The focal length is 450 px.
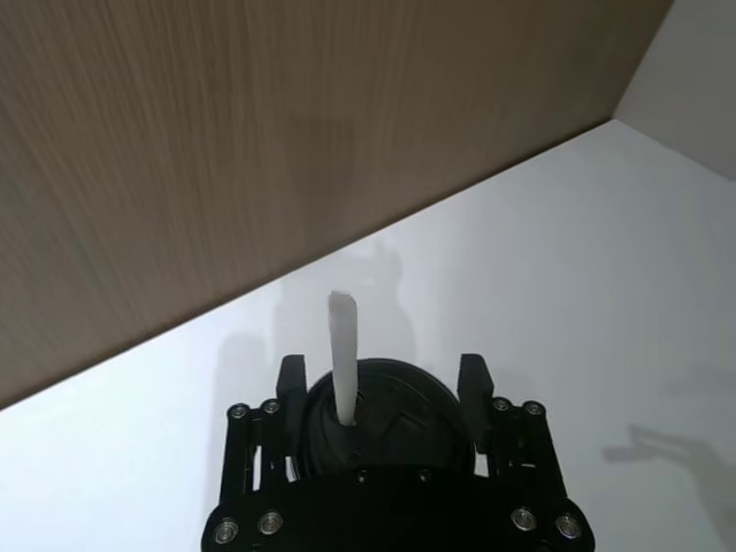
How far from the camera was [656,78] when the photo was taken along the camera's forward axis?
22.87 inches

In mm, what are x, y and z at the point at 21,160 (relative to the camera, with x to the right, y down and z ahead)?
(-161, -55, 208)

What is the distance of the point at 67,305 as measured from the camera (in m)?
0.279

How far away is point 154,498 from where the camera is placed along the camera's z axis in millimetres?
283

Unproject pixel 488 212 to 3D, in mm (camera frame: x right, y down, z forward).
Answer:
(128, -70, 478)

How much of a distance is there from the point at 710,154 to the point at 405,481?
2.121ft

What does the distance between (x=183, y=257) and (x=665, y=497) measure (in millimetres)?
374

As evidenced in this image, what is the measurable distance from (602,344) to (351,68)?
0.989 ft

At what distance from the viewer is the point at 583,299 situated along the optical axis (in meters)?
0.416

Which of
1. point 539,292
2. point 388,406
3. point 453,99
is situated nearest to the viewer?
point 388,406

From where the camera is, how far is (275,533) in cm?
11.9

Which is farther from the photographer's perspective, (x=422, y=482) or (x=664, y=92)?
(x=664, y=92)

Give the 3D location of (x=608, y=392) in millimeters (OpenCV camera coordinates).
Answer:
(193, 91, 358)

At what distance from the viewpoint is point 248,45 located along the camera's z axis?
0.238 metres

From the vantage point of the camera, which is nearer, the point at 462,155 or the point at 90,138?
the point at 90,138

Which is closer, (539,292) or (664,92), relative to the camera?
(539,292)

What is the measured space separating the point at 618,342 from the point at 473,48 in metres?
0.273

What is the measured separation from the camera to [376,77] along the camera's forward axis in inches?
12.18

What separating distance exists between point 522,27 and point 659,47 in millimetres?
322

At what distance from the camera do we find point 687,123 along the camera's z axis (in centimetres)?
57.5

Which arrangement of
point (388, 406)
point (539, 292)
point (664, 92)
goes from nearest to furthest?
point (388, 406) < point (539, 292) < point (664, 92)

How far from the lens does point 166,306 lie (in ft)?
1.100

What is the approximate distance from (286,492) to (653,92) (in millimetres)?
684
